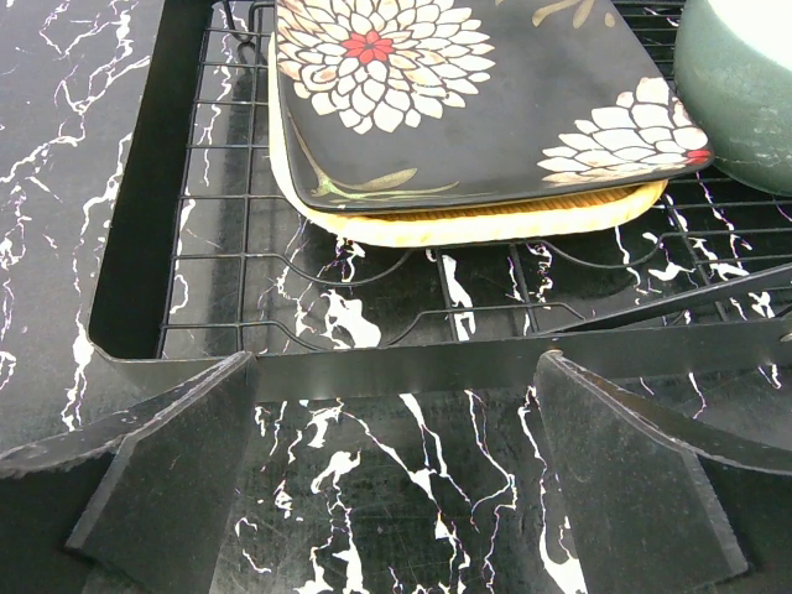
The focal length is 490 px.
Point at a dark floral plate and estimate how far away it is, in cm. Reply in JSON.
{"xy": [422, 104], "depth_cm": 25.1}
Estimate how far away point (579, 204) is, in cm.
21.6
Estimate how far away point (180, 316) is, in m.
0.234
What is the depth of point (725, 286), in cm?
15.6
